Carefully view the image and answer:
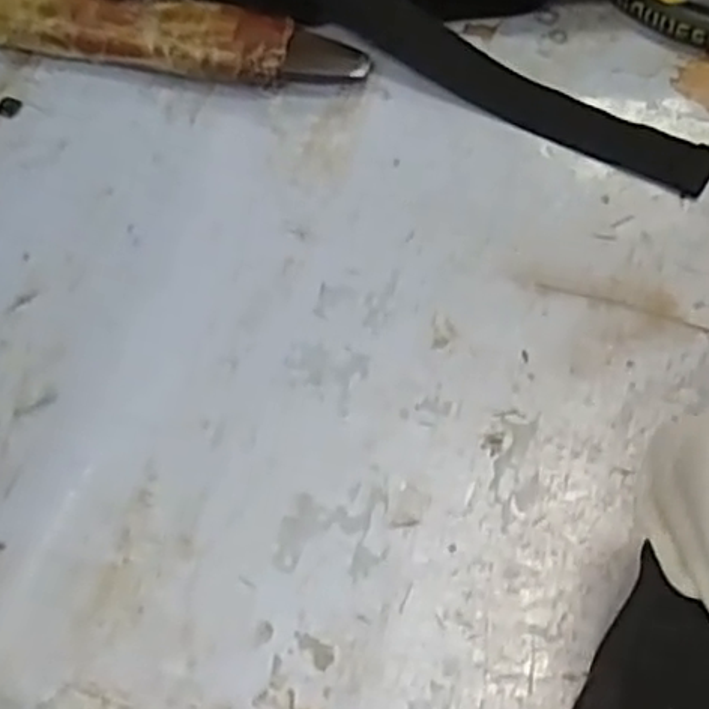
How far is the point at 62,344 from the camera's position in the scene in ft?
1.11

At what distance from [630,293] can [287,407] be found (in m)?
0.13

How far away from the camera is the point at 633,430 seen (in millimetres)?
309

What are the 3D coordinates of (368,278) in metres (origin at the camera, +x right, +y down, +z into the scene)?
(0.006, -0.028, 0.346)

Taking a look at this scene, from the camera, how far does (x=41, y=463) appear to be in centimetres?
31.8

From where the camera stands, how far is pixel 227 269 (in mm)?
351

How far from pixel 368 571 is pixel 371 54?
21.6 cm

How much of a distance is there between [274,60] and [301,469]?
0.17 metres

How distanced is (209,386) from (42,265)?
0.264 ft

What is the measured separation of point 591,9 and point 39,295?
25.6cm

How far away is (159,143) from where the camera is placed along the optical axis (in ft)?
1.25

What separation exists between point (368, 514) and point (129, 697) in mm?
85

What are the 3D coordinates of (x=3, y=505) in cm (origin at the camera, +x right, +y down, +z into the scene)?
(-10.7, 4.6, 31.2)

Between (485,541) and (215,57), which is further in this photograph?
(215,57)

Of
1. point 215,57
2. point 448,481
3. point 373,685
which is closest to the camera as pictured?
point 373,685

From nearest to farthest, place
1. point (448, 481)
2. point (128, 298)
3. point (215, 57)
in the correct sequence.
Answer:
point (448, 481), point (128, 298), point (215, 57)

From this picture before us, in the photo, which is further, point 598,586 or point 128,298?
point 128,298

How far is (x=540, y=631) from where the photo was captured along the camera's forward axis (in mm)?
281

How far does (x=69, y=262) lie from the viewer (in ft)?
1.17

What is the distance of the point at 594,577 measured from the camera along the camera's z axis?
0.29 meters

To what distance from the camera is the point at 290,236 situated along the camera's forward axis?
1.168 feet

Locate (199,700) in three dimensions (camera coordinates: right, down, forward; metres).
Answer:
(-0.043, 0.098, 0.279)
